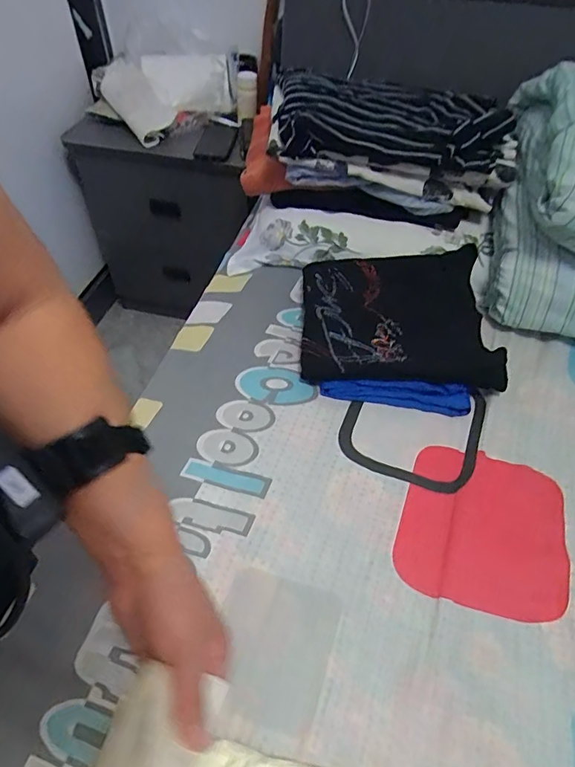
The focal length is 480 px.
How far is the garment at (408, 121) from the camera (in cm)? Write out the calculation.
Edge pixels: (277, 107), (513, 132)
Physical size ≈ 39.4 cm
Size in pixels = sqrt((513 - 277)^2 + (132 - 107)^2) = 237 px
Depth = focal length * physical size / size in pixels = 480 * 39.4 / 237 = 79.8 cm
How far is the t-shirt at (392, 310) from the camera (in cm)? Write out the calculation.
Edge pixels: (300, 352), (506, 352)
Physical size ≈ 31.4 cm
Size in pixels = 506 - 300 = 206 px
Depth = focal length * physical size / size in pixels = 480 * 31.4 / 206 = 73.2 cm
